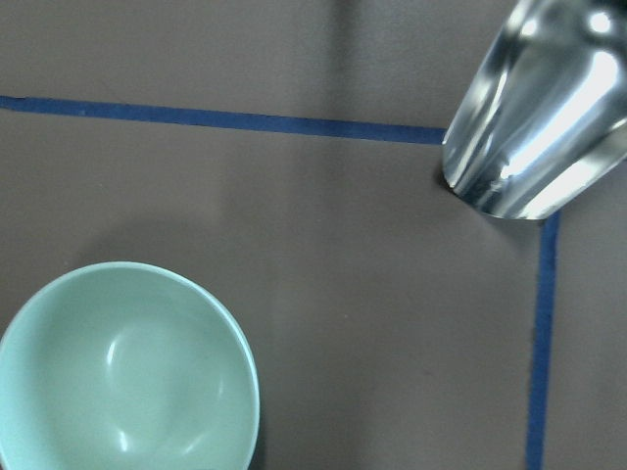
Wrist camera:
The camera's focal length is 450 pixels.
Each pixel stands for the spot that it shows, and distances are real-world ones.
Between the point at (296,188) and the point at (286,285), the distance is 5.9cm.
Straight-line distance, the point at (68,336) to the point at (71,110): 14.0cm.
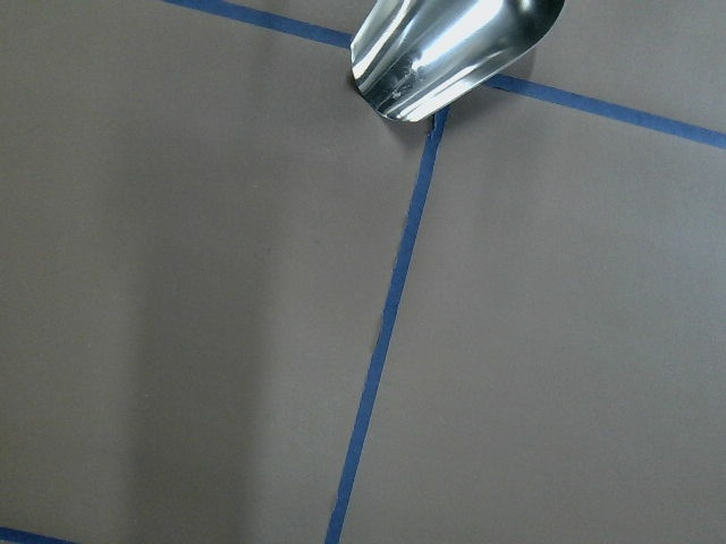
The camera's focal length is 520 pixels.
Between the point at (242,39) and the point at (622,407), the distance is 37.8cm.
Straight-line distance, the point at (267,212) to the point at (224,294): 6.5cm.
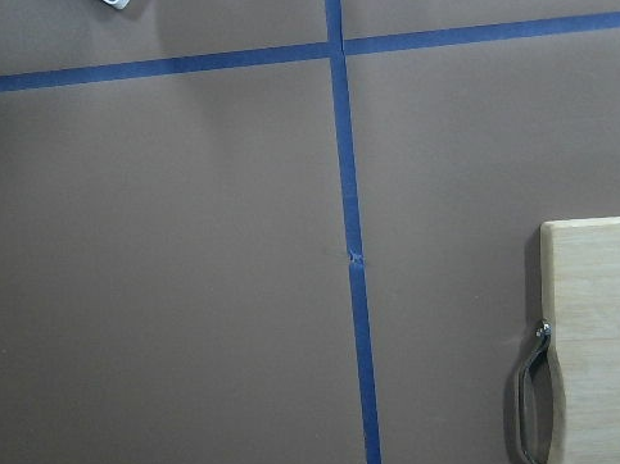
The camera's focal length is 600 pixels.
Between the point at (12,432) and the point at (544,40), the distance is 42.8cm.
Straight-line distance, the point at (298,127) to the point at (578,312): 20.7cm.
